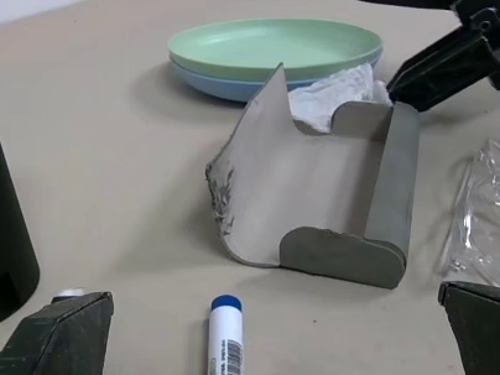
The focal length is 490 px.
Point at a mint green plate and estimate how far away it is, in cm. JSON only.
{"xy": [237, 50], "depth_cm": 45.4}
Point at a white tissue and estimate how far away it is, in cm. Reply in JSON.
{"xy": [314, 104], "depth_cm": 33.4}
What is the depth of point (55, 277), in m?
0.23
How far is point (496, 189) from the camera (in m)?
0.26
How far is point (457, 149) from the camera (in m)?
0.30
